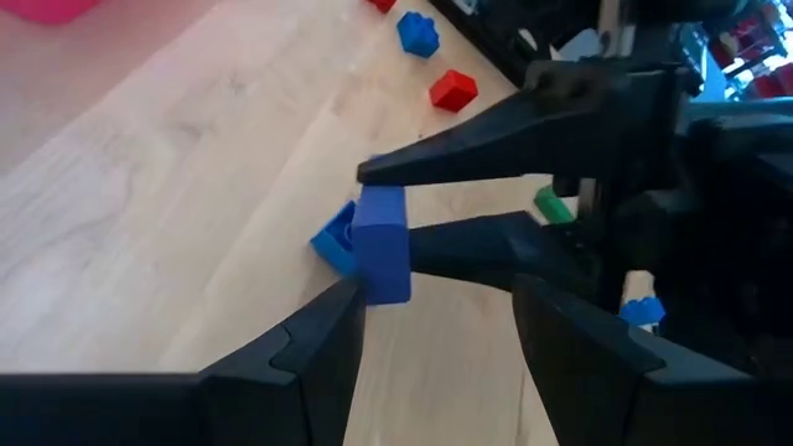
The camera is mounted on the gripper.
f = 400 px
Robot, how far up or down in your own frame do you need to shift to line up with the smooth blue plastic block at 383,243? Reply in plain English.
Moving 1.5 cm up aligns it.

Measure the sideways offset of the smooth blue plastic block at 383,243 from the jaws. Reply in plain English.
Just about 1.4 cm left.

